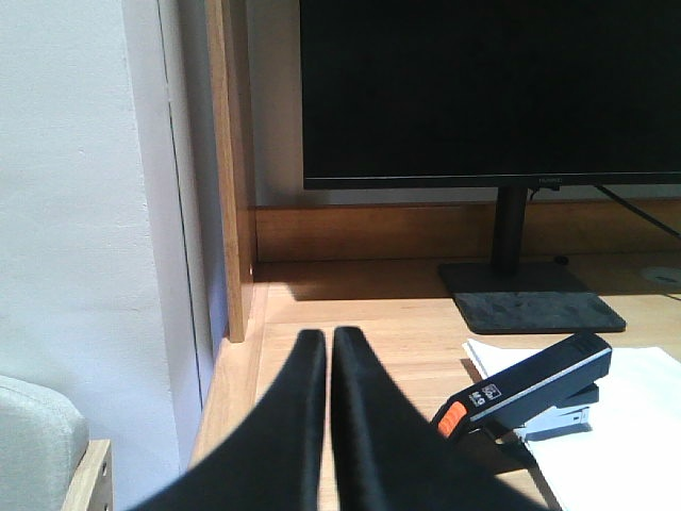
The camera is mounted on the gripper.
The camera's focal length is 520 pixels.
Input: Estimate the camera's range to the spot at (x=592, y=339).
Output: 390 mm.
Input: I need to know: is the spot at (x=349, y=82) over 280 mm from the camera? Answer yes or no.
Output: Yes.
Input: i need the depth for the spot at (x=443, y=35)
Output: 520 mm.
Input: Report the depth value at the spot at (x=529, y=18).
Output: 520 mm.
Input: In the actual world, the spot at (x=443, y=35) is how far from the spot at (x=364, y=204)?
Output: 262 mm.
